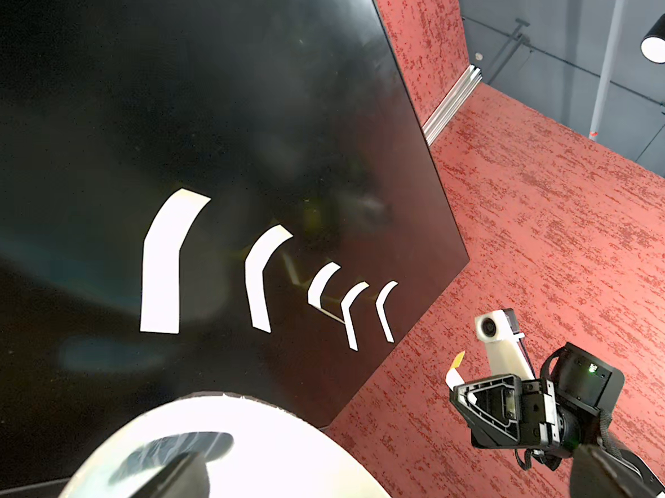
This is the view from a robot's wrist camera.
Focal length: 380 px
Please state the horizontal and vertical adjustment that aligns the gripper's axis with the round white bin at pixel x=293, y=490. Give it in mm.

Left: 76 mm and down: 207 mm.

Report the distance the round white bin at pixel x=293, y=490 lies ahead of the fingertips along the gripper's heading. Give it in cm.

13 cm.

